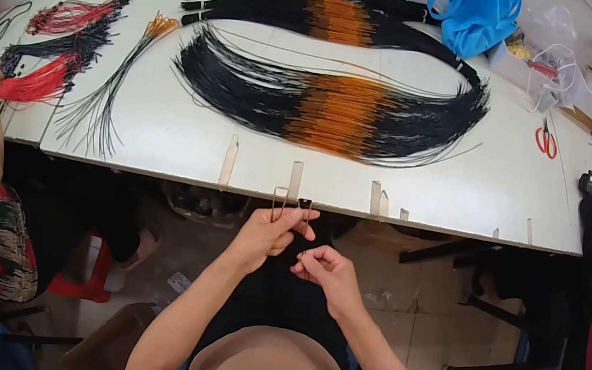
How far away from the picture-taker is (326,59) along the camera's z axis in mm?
519

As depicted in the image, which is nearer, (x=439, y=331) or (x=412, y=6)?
(x=412, y=6)

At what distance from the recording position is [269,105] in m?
0.465

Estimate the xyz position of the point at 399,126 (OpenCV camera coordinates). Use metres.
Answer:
(0.181, -0.104, 0.480)

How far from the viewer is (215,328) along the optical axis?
0.530 m

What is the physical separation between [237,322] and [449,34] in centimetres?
80.8

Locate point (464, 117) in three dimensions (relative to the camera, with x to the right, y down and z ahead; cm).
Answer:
(33.9, -14.2, 50.7)

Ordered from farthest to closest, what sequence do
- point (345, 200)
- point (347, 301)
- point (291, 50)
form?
point (291, 50) > point (345, 200) > point (347, 301)

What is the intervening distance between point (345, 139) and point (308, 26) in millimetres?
272

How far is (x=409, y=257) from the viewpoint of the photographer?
3.831 ft

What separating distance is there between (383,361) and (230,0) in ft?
2.444

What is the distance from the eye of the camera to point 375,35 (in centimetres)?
53.9

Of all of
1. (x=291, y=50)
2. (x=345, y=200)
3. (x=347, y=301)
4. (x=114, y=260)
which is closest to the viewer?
(x=347, y=301)

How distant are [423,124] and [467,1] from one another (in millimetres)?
362

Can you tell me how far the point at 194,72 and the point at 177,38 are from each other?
11.8cm

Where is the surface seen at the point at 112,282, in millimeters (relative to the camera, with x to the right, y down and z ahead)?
(-751, 377, 954)

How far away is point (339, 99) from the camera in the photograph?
47.4 centimetres

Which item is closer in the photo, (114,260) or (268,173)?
(268,173)

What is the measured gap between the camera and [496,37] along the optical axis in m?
0.535

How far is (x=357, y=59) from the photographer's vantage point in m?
0.526

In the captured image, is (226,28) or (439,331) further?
(439,331)

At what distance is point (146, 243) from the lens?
3.444ft

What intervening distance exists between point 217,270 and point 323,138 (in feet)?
0.830
